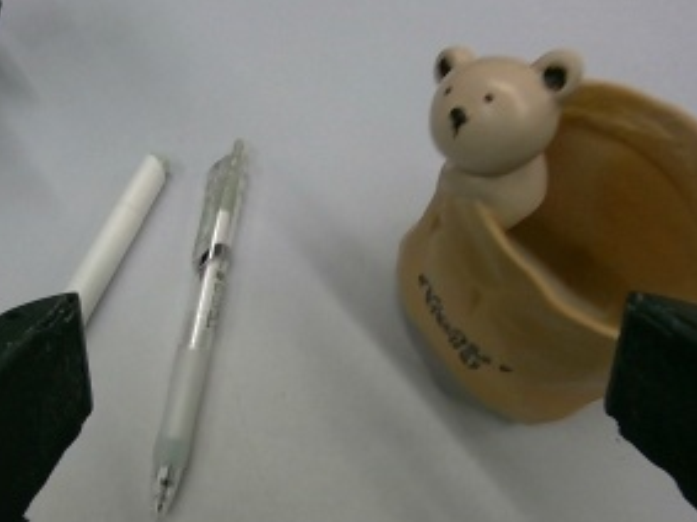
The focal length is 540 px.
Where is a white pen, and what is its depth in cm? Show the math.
Location: (227, 178)
Edges: (161, 516), (232, 151)
Apparent size = sqrt((232 - 161)**2 + (516 - 151)**2) = 372 px
Physical size ~ 14.4 cm
Distance from the camera = focal length * physical size / apparent size = 540 * 14.4 / 372 = 20.9 cm
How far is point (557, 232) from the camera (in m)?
0.182
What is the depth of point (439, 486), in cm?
17.0
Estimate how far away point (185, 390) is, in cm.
18.5
